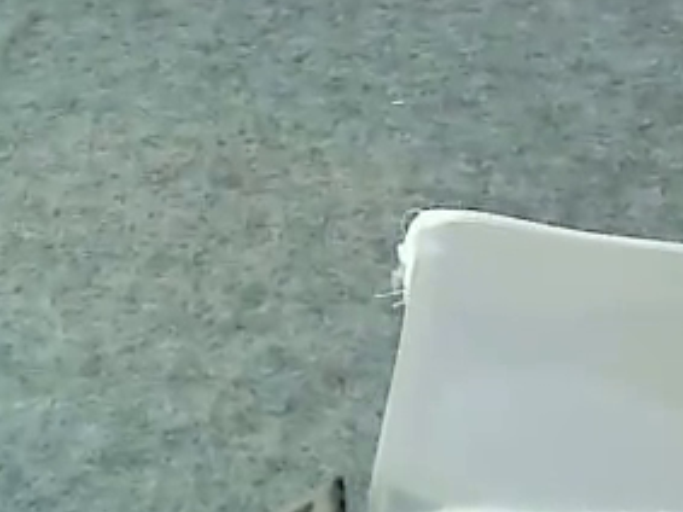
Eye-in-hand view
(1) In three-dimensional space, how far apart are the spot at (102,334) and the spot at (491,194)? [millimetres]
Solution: ~126 mm
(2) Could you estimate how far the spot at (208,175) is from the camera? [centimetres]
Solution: 37.0 cm or so.
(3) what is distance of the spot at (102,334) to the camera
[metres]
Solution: 0.327 m or so.
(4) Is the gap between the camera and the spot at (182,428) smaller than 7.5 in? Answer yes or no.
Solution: No
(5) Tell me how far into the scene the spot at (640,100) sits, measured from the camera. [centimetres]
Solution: Looks like 36.9 cm.
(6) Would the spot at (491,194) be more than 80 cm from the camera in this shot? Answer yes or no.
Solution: No
